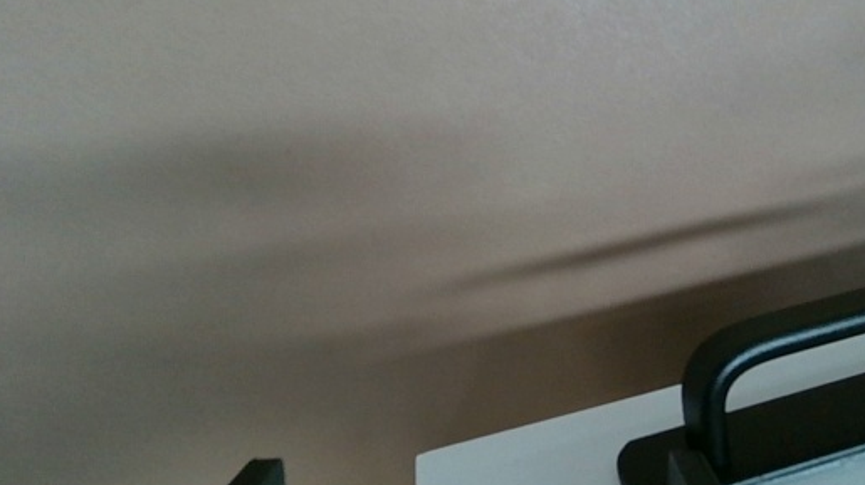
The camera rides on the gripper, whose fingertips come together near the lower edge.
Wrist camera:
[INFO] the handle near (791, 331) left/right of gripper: Right
